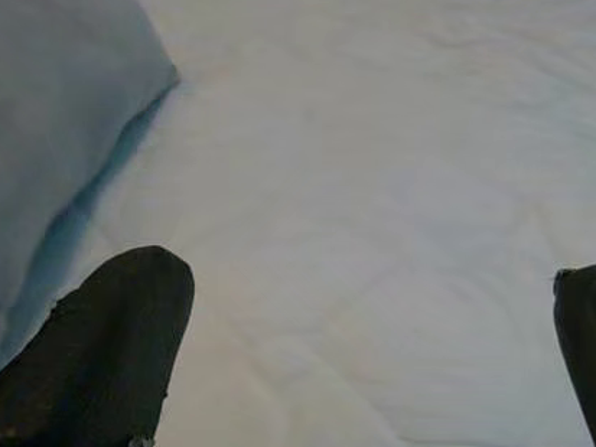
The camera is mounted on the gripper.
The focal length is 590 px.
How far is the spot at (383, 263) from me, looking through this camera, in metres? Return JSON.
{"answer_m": 0.360}

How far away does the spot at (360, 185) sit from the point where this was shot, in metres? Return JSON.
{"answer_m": 0.424}

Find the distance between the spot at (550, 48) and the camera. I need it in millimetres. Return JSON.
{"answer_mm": 585}

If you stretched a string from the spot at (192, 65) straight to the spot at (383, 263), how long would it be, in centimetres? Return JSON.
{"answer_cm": 33.3}

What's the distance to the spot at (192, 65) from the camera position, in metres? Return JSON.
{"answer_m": 0.593}

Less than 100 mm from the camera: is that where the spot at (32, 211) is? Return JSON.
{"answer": false}

